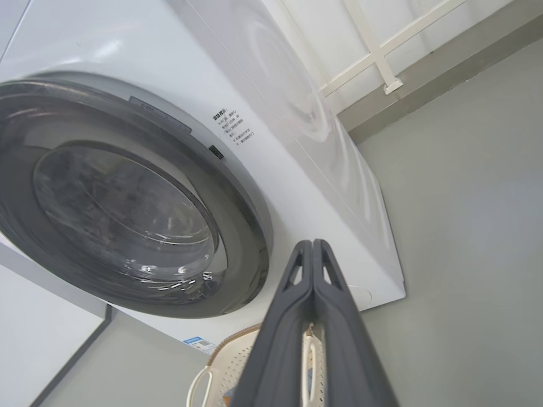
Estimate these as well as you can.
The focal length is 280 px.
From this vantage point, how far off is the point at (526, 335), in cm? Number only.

36.2

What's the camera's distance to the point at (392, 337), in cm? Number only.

50.4

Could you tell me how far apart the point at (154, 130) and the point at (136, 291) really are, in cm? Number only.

38.2

